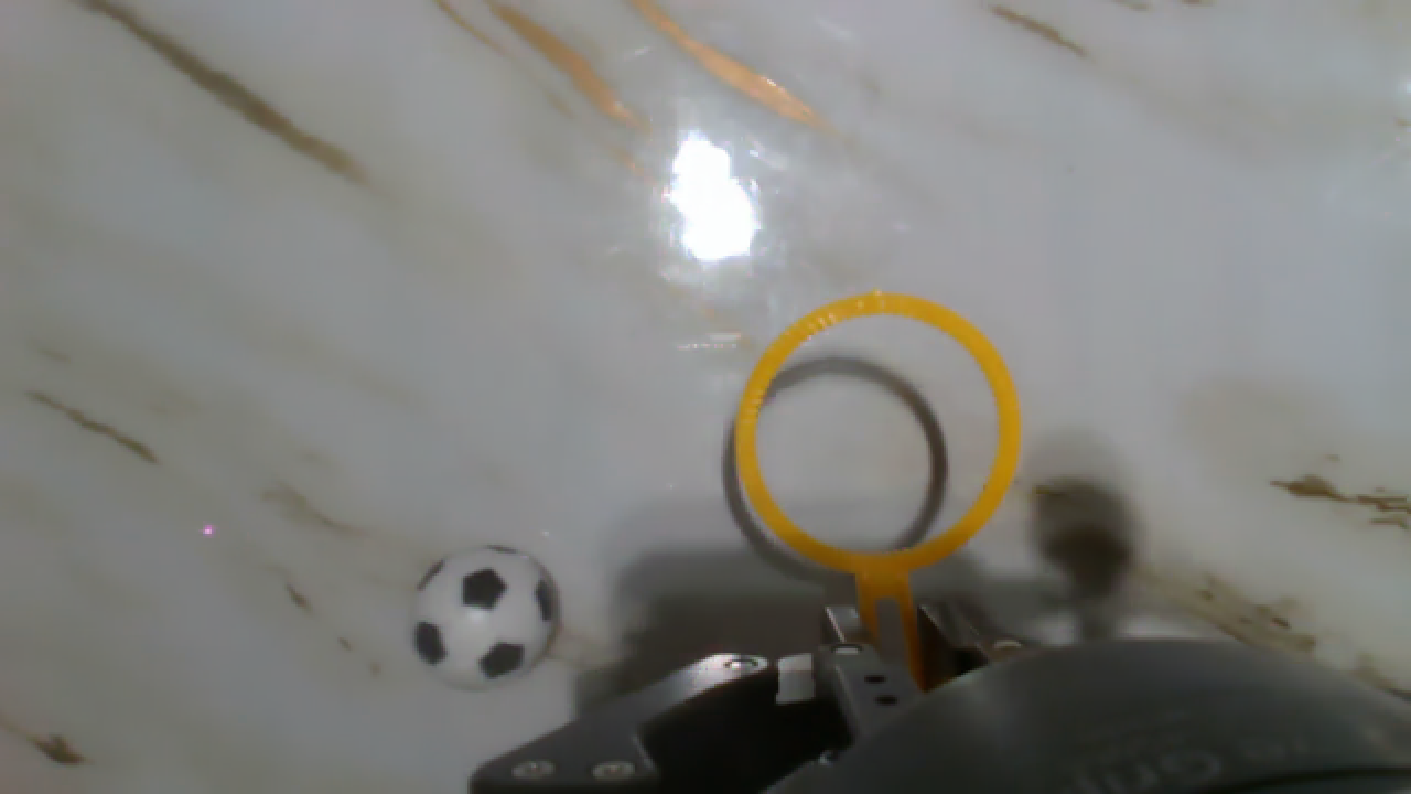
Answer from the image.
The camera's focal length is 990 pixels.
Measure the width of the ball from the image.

3.4cm

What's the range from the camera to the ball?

23.8cm

